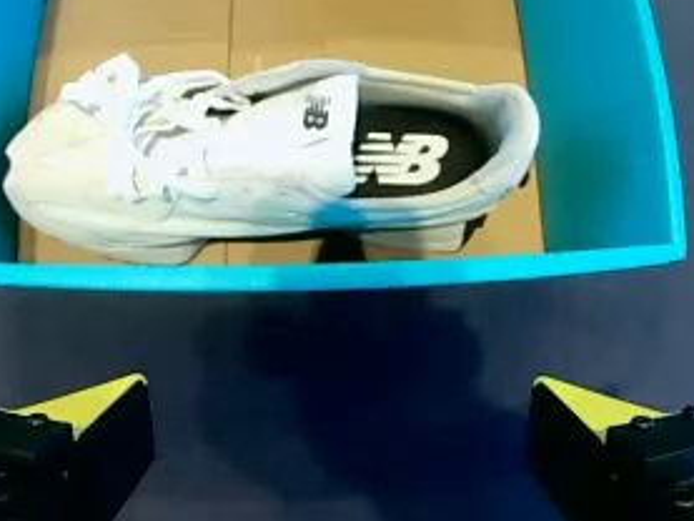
Straight-line distance, the white sneaker near (259, 161) to pixel (432, 106): 11 centimeters.
Pixel (479, 93) sits 24 centimeters from the camera.
The estimated depth of pixel (81, 101) from the camera is 24 centimeters.
Straight-line distance, pixel (81, 101) to pixel (479, 93): 20 centimeters.
The distance from the camera to the white sneaker near (259, 161) is 21 centimeters.
The vector from pixel (113, 244) to pixel (595, 181) has a length of 27 centimeters.
From the lens, pixel (379, 472) is about 33 centimeters away.
The distance between the camera and pixel (113, 244) comes out to 26 centimeters.
